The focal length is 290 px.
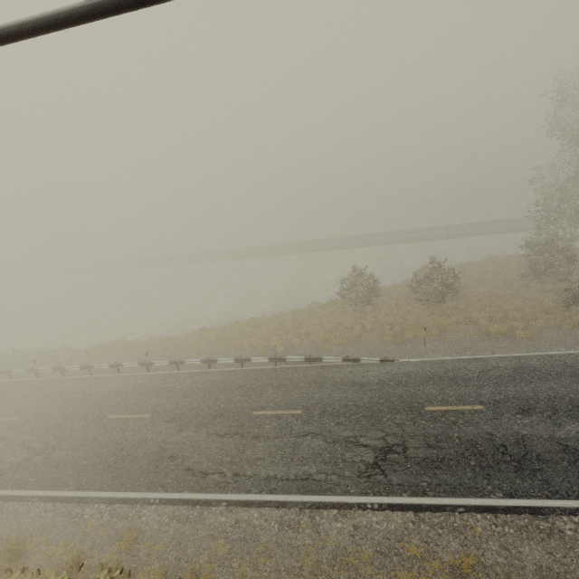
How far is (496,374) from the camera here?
13414mm

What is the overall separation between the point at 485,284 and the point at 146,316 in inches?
1196

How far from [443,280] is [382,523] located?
16116 millimetres

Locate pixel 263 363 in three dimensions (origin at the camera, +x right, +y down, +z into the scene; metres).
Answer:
(-1.54, 4.40, 17.27)

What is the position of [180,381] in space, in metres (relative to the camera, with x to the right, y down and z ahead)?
(-6.15, 5.18, 16.33)

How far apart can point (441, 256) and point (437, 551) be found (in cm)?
3026

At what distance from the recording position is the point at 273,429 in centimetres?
1213

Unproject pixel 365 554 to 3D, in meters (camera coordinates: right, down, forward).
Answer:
(2.11, 7.29, 7.97)

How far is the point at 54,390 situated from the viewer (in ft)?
56.4

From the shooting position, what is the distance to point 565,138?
1998 centimetres

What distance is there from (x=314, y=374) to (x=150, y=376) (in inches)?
386

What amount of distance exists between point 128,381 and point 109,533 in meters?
8.86

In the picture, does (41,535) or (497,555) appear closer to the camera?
(497,555)

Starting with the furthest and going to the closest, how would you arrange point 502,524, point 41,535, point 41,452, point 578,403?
point 41,452 → point 578,403 → point 41,535 → point 502,524

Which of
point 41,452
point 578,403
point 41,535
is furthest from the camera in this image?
point 41,452

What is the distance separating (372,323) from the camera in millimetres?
19797

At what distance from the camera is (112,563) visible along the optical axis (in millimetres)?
8609

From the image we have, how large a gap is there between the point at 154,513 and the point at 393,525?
7.75 meters

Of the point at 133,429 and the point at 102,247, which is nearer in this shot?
the point at 133,429

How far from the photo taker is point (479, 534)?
8000 mm

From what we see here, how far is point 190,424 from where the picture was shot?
13.0m

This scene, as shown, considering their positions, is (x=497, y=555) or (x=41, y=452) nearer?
(x=497, y=555)
